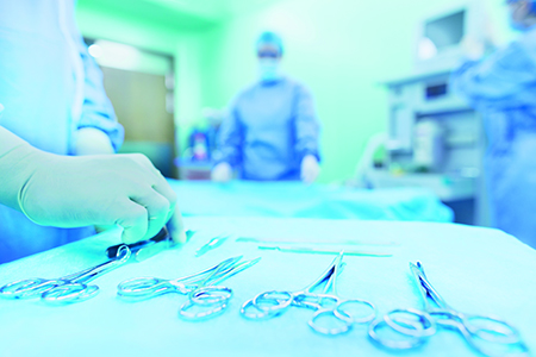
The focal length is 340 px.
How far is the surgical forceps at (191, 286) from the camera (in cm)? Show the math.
Endpoints: (117, 290), (260, 259)
Physical size ≈ 14.8 cm
Size in the image = √((260 - 117)² + (290 - 259)²) = 146 px
Distance = focal length · physical size / size in the image = 340 · 14.8 / 146 = 34.5 cm
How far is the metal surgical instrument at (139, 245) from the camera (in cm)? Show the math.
Endpoints: (106, 255), (168, 233)
Physical size ≈ 9.6 cm
Size in the image = √((168 - 106)² + (255 - 233)²) = 66 px
Distance = focal length · physical size / size in the image = 340 · 9.6 / 66 = 49.5 cm
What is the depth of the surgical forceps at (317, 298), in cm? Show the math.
Endpoints: (240, 314), (342, 262)
Physical size ≈ 10.4 cm
Size in the image = √((342 - 240)² + (314 - 262)²) = 114 px
Distance = focal length · physical size / size in the image = 340 · 10.4 / 114 = 31.0 cm
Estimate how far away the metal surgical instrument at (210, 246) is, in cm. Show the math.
Endpoints: (194, 254), (229, 236)
Physical size ≈ 6.0 cm
Size in the image = √((229 - 194)² + (254 - 236)²) = 39 px
Distance = focal length · physical size / size in the image = 340 · 6.0 / 39 = 52.3 cm
